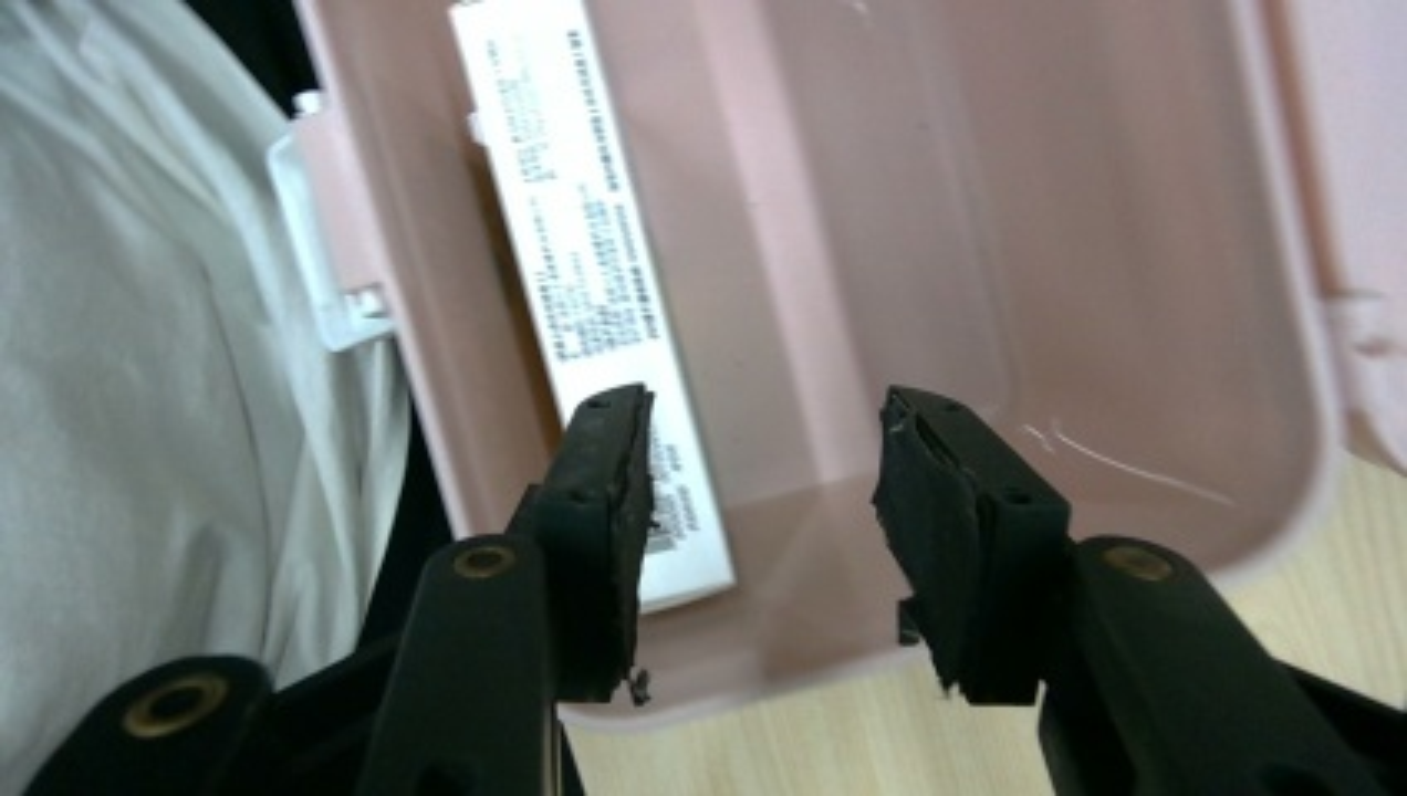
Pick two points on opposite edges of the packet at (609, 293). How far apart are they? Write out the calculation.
True span ~ 2.9 cm
Endpoints: (532, 314), (657, 280)
Span in the image = sqrt((657 - 532)**2 + (314 - 280)**2) = 130 px
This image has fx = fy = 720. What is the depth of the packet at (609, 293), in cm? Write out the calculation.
Distance = focal length * true span / span in the image = 720 * 2.9 / 130 = 16.1 cm
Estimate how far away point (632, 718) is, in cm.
13.3
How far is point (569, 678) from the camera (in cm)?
7.8
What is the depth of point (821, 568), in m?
0.169
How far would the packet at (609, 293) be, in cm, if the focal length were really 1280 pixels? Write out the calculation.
Distance = focal length * true span / span in the image = 1280 * 2.9 / 130 = 28.6 cm
